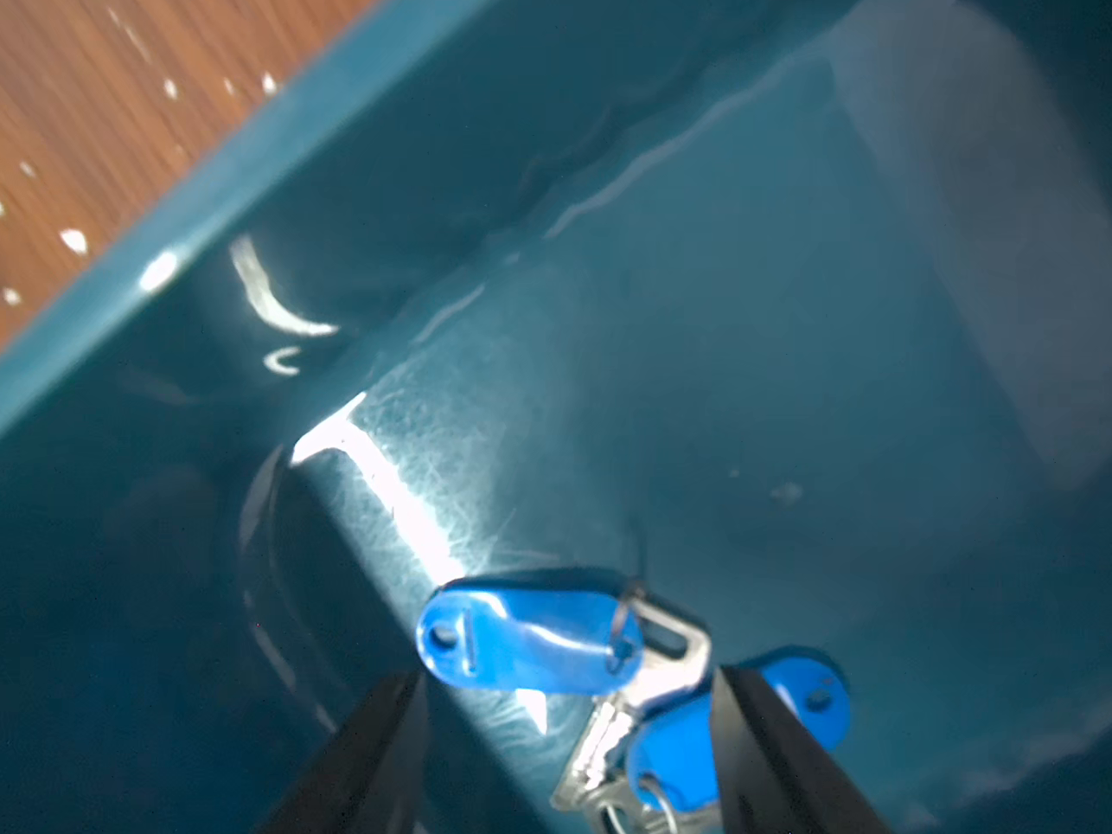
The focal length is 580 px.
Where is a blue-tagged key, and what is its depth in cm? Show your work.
Location: (497, 638)
Endpoints: (416, 630), (643, 647)
Apparent size = √((643 − 416)² + (647 − 630)²) = 228 px
Real size ≈ 4.9 cm
Distance = focal length × real size / apparent size = 580 × 4.9 / 228 = 12.5 cm
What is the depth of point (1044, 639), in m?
0.120
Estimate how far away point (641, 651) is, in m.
0.124
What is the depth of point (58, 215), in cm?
12.5
